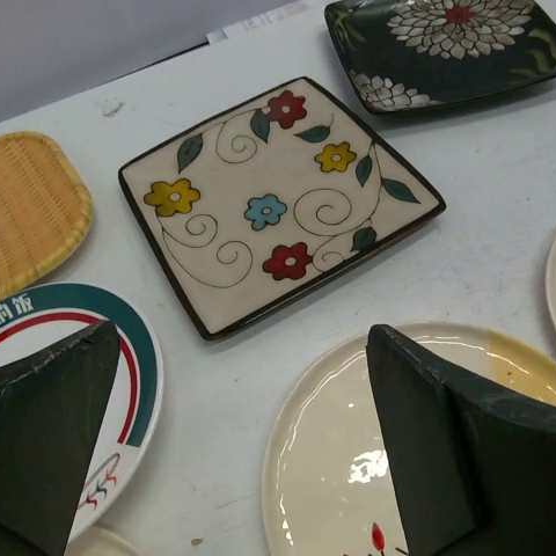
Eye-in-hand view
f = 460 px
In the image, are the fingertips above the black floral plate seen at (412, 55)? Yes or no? no
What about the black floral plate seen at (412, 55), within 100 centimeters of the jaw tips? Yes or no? yes
